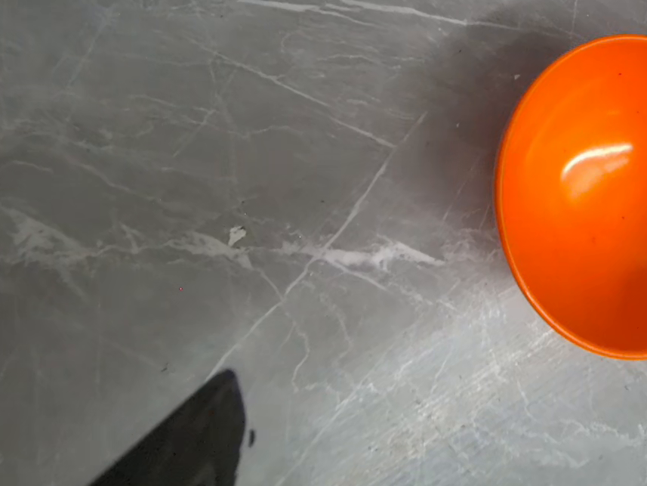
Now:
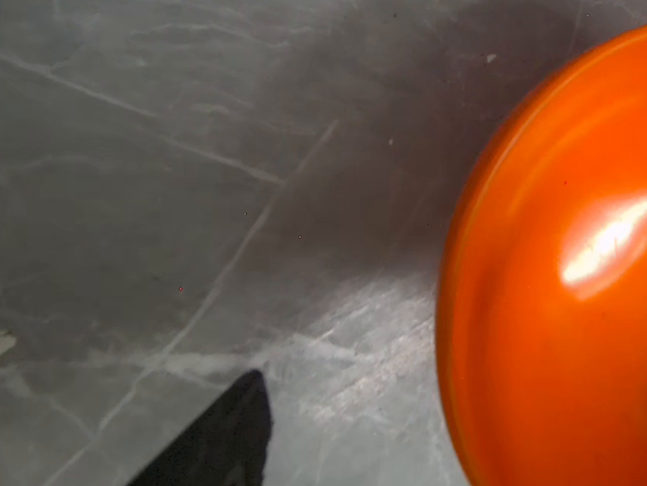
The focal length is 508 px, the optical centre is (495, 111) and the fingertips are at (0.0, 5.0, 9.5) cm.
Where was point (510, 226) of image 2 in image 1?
[531, 160]
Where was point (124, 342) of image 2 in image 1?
[303, 238]
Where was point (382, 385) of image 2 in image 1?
[451, 282]
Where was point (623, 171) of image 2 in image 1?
[598, 135]
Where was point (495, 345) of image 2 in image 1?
[524, 227]
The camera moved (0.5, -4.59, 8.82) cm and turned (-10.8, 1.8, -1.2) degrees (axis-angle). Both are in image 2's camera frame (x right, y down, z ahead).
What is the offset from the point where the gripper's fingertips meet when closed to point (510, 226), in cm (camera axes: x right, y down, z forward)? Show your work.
In image 1: (531, 160)
Lens distortion: small
Without the rotation = (531, 160) rotated by (10.8, -1.8, 1.2) degrees = (515, 65)
Shift in y = 65 - 226 = -161 px
Pixels from centre = 65 - 111 = -46 px
Depth = (focal length * move down - pixels from centre * move ahead) / shift = (508 * (-4.59) - (-46) * 8.82) / (-161) = (-2331.72 - (-405.72)) / (-161) = -1926 / (-161) = 12.0 cm
Right of the camera: about 0.3 cm
Down from the camera: about 2.5 cm
From the fingertips = (right, down, depth) - fingertips = (0.3, 2.5, 12.0) - (0.0, 5.0, 9.5) = (0.3, -2.5, 2.5) cm
Between the fingers? no
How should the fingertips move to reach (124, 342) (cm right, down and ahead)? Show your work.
In image 1: (303, 238)
Lens distortion: small
Without the rotation = (303, 238) rotated by (10.8, -1.8, 1.2) degrees = (289, 137)
Shift in y = 137 - 342 = -205 px
Pixels from centre = 137 - 111 = 26 px
Depth = (focal length * move down - pixels from centre * move ahead) / shift = (508 * (-4.59) - 26 * 8.82) / (-205) = (-2331.72 - 229.32) / (-205) = -2561.04 / (-205) = 12.5 cm
Right of the camera: about -9.1 cm
Down from the camera: about 5.3 cm
From the fingertips = (right, down, depth) - fingertips = (-9.1, 5.3, 12.5) - (0.0, 5.0, 9.5) = (-9.1, 0.3, 3.0) cm
Between the fingers? no
